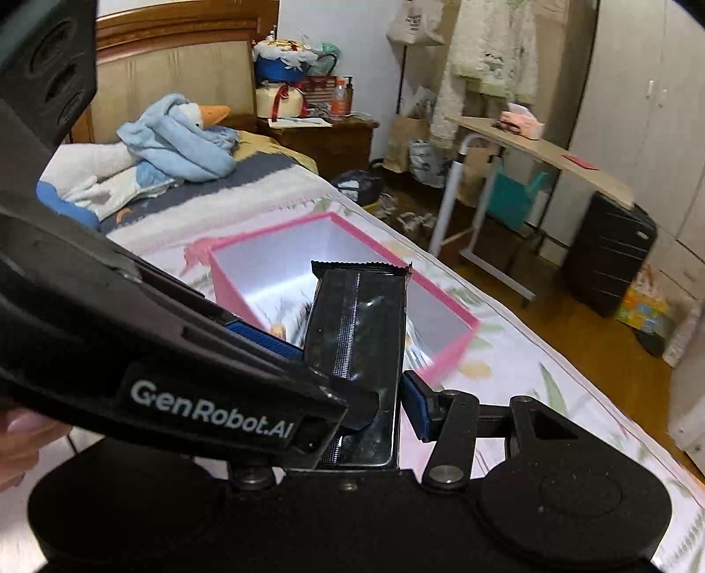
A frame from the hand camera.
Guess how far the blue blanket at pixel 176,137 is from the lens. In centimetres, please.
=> The blue blanket at pixel 176,137 has a depth from the camera of 71.3 centimetres.
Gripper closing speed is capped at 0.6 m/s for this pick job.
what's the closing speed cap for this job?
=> 0.6 m/s
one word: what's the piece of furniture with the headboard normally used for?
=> sleeping
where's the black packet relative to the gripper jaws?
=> The black packet is held between the gripper jaws.
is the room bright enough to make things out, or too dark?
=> bright enough
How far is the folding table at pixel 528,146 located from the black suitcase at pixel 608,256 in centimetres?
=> From the folding table at pixel 528,146 to the black suitcase at pixel 608,256 it is 77.0 centimetres.
